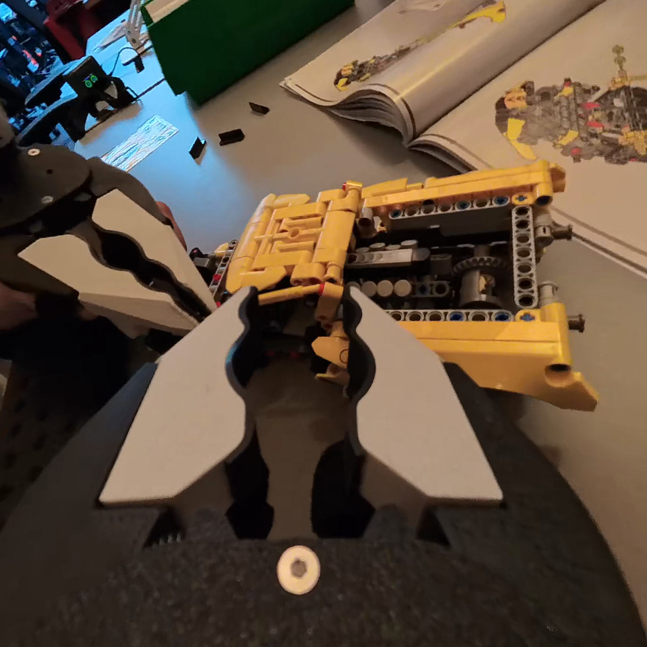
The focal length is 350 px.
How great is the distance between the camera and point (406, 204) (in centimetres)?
18.6

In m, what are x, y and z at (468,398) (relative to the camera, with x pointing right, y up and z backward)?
(0.033, -0.018, -0.084)

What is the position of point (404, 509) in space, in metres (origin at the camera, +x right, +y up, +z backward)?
(0.015, -0.034, -0.065)

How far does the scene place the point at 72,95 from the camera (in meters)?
0.768

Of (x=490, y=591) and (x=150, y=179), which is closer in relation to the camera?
(x=490, y=591)

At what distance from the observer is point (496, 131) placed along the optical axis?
0.771ft

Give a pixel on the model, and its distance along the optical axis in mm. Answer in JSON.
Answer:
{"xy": [321, 297], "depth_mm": 152}

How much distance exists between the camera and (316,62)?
1.425 feet

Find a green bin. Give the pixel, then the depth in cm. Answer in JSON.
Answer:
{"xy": [249, 6], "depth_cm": 44.7}

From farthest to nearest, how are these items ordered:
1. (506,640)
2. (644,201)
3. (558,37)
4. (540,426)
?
1. (558,37)
2. (644,201)
3. (540,426)
4. (506,640)

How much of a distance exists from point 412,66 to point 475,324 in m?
0.234

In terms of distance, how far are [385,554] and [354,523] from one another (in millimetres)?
118

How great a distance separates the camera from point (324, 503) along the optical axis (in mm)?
164

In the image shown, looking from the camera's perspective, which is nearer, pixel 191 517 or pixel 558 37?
pixel 191 517

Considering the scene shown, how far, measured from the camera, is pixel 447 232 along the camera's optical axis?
0.181 metres

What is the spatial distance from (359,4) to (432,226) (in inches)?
19.63

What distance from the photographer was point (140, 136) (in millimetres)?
533

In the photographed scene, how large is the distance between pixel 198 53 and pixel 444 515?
1.927 feet

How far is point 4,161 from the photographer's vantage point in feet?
0.628
